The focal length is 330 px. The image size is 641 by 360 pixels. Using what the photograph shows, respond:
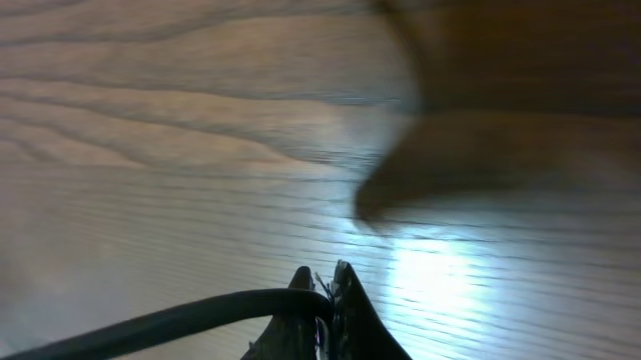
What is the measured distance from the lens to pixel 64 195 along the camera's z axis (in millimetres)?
191

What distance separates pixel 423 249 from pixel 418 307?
0.080 feet

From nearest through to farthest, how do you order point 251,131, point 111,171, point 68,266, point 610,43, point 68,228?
point 610,43 < point 251,131 < point 111,171 < point 68,228 < point 68,266

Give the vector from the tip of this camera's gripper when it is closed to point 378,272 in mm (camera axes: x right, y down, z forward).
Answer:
(22, -1, 20)

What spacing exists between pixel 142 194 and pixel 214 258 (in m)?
0.048

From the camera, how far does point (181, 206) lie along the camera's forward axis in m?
0.148

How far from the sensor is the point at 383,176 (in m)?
0.101

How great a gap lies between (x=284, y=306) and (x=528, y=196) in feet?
0.225

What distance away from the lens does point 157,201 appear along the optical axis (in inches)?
6.06

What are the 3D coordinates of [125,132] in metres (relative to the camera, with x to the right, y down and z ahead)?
(-0.087, -0.021, 0.146)

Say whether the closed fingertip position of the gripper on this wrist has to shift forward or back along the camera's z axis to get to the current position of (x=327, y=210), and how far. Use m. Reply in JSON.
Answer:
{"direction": "forward", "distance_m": 0.020}

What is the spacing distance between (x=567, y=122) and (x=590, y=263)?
1.54 inches

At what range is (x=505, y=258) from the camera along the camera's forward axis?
0.094 meters

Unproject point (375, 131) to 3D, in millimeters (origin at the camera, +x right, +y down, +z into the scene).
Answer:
(17, -14, 97)

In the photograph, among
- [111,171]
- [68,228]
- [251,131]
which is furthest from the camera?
[68,228]

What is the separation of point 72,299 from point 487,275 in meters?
0.288

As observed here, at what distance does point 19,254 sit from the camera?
25.8cm

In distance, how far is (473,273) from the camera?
0.100 meters

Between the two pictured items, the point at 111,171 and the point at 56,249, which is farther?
the point at 56,249

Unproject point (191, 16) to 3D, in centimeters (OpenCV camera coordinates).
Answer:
(-4.2, -5.5, 10.8)

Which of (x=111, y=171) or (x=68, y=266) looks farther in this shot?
(x=68, y=266)

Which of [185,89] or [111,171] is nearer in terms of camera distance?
[185,89]

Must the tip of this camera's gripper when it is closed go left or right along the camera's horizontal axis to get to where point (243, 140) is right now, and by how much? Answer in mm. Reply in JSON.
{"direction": "left", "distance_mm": 27}

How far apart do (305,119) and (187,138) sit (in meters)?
0.055

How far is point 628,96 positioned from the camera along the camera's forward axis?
0.070 metres

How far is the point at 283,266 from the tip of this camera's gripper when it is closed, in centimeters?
4.2

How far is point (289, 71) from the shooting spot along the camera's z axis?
101 millimetres
